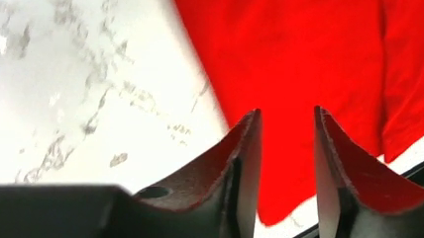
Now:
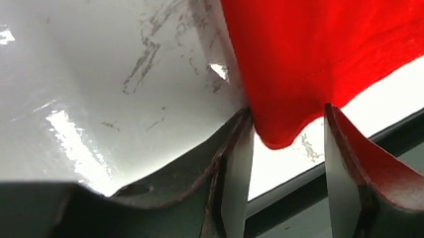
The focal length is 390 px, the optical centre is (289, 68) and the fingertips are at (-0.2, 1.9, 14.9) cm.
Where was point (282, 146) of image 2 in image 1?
[276, 221]
